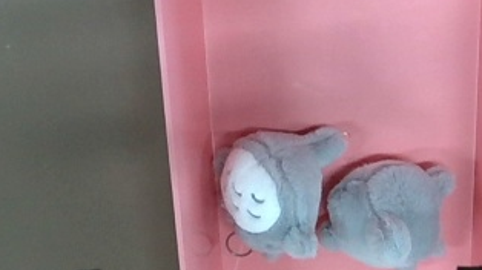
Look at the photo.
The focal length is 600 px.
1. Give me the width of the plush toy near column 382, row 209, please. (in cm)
8.7 centimetres.
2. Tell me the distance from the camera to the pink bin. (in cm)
47.6 centimetres.
